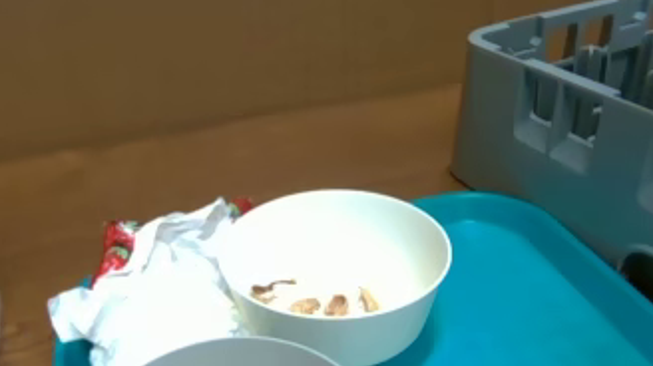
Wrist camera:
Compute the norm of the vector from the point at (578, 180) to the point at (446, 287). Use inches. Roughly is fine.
About 4in
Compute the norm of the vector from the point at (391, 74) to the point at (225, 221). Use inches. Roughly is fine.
About 13in
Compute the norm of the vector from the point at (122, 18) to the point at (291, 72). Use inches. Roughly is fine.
About 6in
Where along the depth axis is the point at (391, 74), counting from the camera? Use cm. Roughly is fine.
About 64cm
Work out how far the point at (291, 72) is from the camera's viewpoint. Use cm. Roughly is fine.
About 62cm
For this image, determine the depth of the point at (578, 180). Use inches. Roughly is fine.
About 15in
